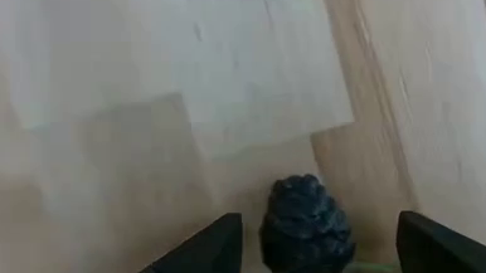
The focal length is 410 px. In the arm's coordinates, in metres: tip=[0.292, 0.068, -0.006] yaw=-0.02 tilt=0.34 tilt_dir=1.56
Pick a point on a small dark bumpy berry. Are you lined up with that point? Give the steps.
Small dark bumpy berry: pixel (307, 230)
Spot straight below the gripper: (329, 235)
Offset right in the image ≈ -0.006 m
Offset up in the image ≈ 0.003 m
Image right, in the arm's axes = (cos(yaw), sin(yaw)) = (cos(-0.02), sin(-0.02)) = (1.000, -0.020)
Image up, in the arm's axes = (-sin(yaw), cos(yaw)) = (0.020, 1.000)
Move = offset right × image right + offset up × image up = -0.006 × (1.000, -0.020) + 0.003 × (0.020, 1.000) = (-0.006, 0.003) m
New position = tip + move = (0.292, 0.068) + (-0.006, 0.003) = (0.286, 0.071) m
Distance to move = √((-0.006)² + 0.003²) = 0.007 m
Lined up (within 0.02 m)? 0.007 < 0.02, so yes
